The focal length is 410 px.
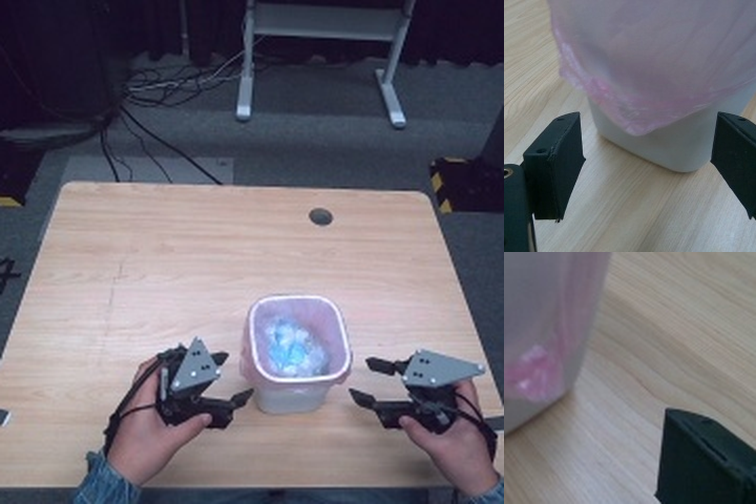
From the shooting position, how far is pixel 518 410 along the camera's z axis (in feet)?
0.574

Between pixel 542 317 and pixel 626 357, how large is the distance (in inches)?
3.62

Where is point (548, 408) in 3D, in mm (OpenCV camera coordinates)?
(-40, 15, 198)

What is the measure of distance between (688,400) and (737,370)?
0.041m

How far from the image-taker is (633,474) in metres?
0.184

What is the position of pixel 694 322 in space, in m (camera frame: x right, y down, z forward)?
(0.037, -0.033, 0.272)

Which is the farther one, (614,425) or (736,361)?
(736,361)

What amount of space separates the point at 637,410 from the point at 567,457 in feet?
0.153

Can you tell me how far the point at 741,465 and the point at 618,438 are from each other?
118mm

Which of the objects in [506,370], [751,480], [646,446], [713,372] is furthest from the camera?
[713,372]

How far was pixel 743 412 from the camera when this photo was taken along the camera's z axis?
8.93 inches

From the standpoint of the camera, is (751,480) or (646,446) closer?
(751,480)

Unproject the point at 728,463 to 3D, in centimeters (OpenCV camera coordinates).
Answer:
(1.8, 1.6, 8.2)

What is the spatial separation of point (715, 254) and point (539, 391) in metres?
0.213

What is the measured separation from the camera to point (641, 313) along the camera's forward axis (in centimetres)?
26.8

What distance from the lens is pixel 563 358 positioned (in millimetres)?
177

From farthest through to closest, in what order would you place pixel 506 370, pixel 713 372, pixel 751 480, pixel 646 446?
pixel 713 372, pixel 646 446, pixel 506 370, pixel 751 480

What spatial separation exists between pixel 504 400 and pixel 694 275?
19.0 cm

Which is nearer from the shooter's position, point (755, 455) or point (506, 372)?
point (755, 455)

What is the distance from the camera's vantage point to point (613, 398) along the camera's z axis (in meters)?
0.212

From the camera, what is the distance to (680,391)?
0.228m

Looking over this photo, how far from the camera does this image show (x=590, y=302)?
170mm

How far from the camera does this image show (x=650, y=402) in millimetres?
217
